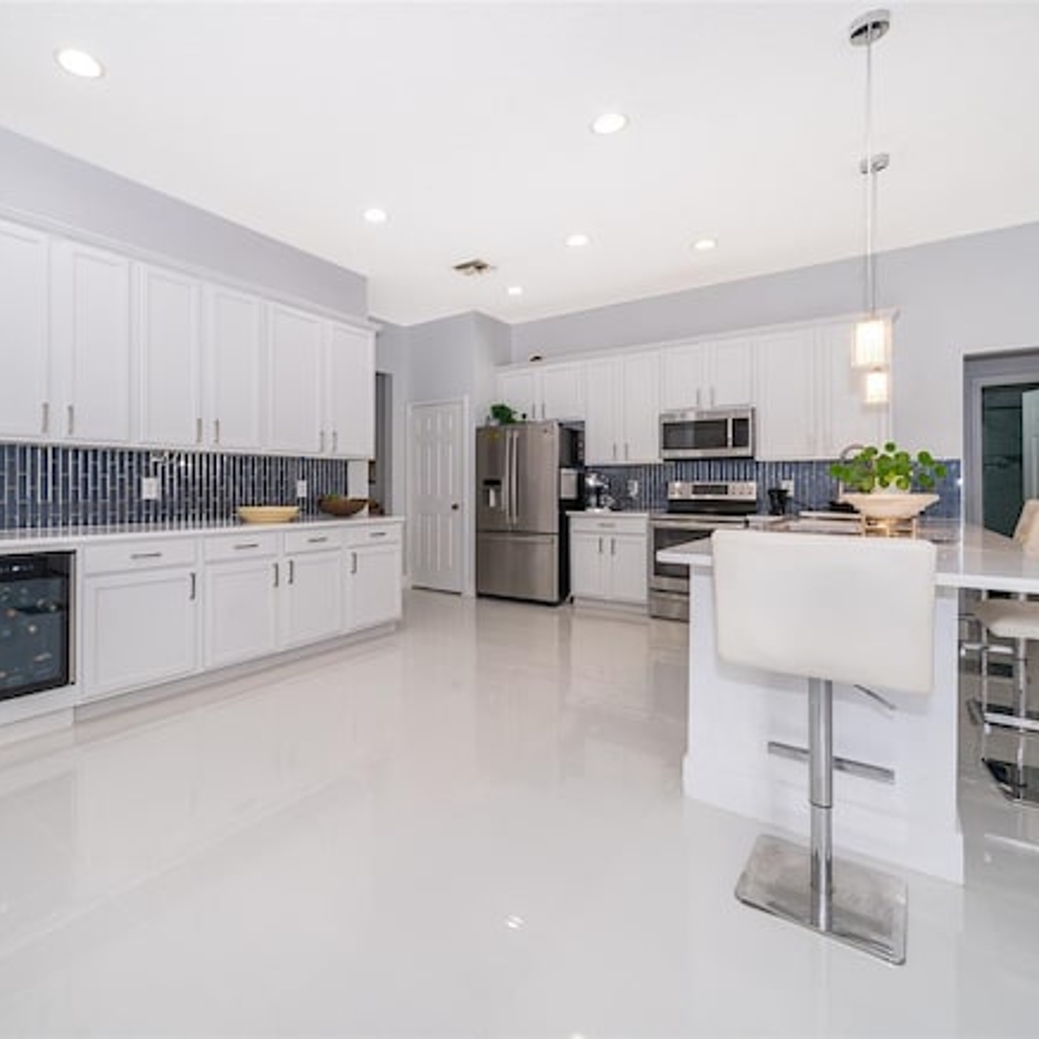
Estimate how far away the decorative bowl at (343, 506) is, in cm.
469.1
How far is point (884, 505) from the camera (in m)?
2.447
